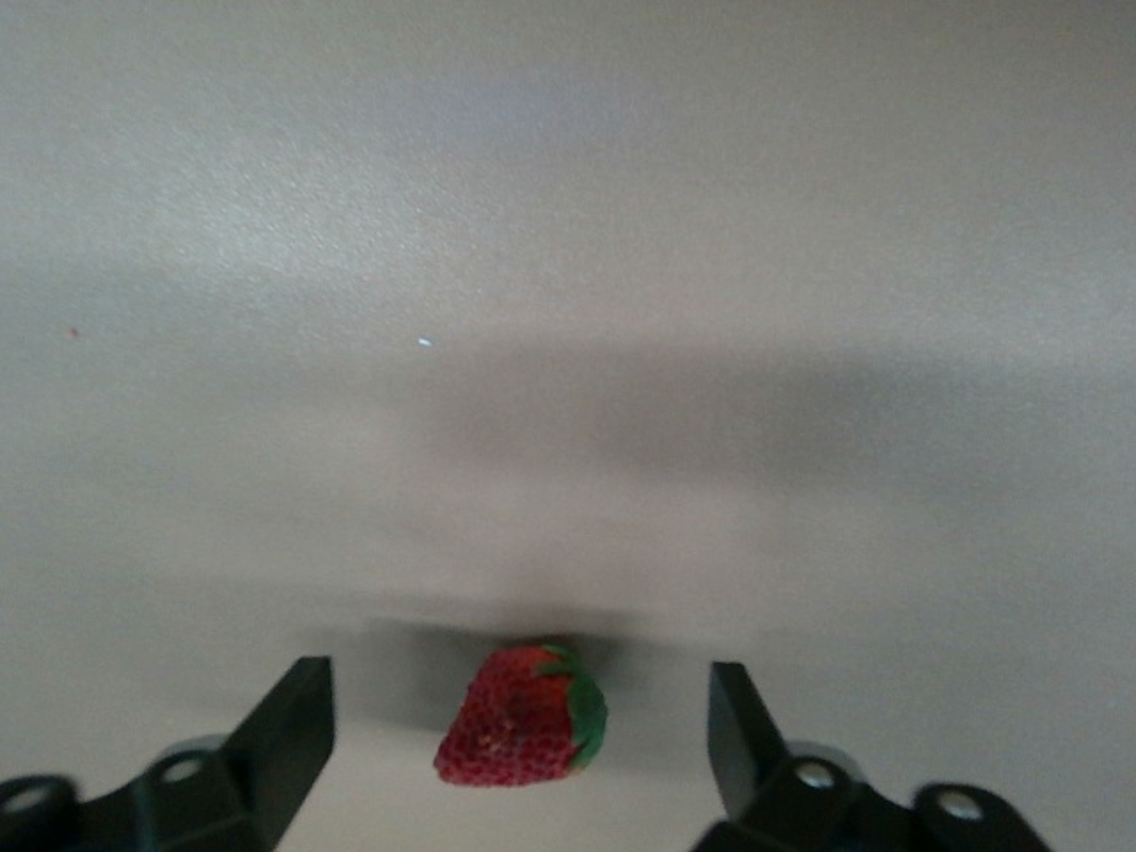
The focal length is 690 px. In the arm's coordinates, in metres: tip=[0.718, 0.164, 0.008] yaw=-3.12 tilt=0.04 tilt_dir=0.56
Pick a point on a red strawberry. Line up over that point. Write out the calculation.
Red strawberry: pixel (529, 719)
Going straight down, the gripper lands at: (527, 678)
Gap right in the picture: about 0.002 m
Gap up in the picture: about -0.002 m
Picture right, in the arm's axes = (cos(yaw), sin(yaw)) = (cos(-3.12), sin(-3.12)) = (-1.000, -0.022)
Picture up, in the arm's axes = (-sin(yaw), cos(yaw)) = (0.022, -1.000)
Move = gap right * picture right + gap up * picture up = 0.002 * (-1.000, -0.022) + (-0.002) * (0.022, -1.000) = (-0.002, 0.002) m
New position = tip + move = (0.718, 0.164) + (-0.002, 0.002) = (0.716, 0.166) m
Distance to move = sqrt((-0.002)^2 + 0.002^2) = 0.003 m
Lined up before moving (within 0.02 m)? 0.003 < 0.02, so yes
